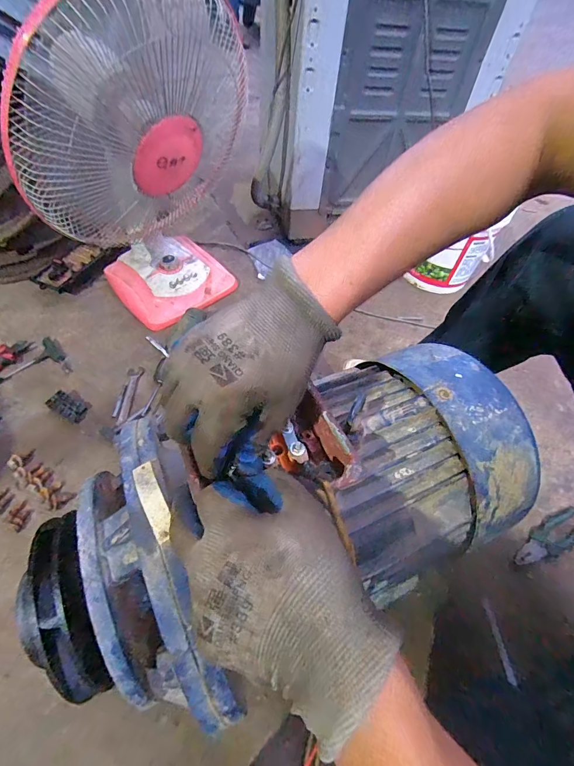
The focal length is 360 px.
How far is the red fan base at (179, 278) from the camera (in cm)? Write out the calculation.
Edge pixels: (122, 304), (213, 256)
Real size ≈ 24.1 cm
Apparent size = √((213 - 122)² + (304 - 256)²) = 103 px
Depth = focal length · real size / apparent size = 360 · 24.1 / 103 = 84.2 cm
